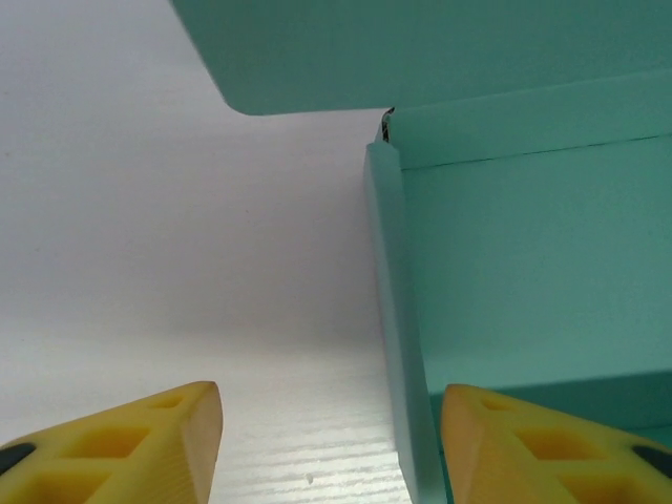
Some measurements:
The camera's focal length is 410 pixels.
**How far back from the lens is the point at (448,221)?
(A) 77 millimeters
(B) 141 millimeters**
B

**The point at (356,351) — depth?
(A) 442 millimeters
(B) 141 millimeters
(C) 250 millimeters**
B

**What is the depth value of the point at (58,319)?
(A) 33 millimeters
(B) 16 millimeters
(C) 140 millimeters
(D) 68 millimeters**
C

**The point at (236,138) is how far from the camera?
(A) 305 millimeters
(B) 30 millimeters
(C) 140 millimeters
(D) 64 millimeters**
C

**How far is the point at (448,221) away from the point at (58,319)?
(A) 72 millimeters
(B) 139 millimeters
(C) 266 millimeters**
B

